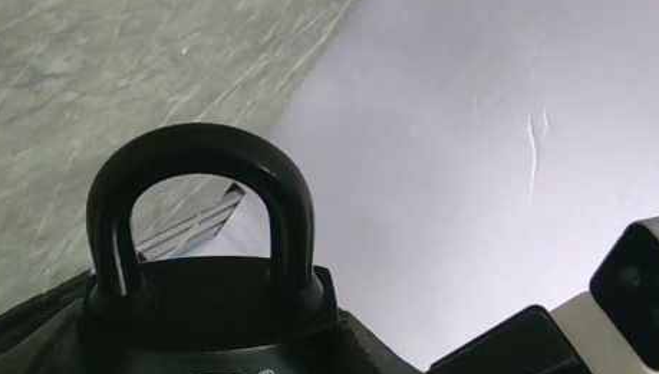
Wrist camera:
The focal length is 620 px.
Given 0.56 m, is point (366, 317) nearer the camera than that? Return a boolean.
False
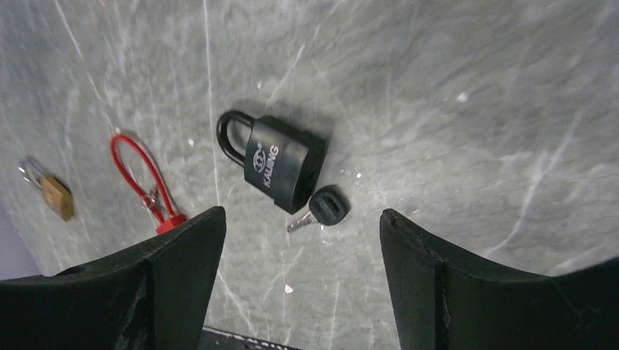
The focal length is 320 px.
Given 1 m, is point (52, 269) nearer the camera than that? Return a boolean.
True
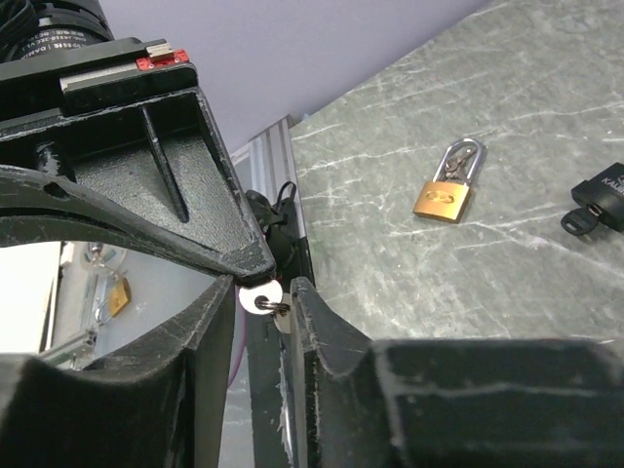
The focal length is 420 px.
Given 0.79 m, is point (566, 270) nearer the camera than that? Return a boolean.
True
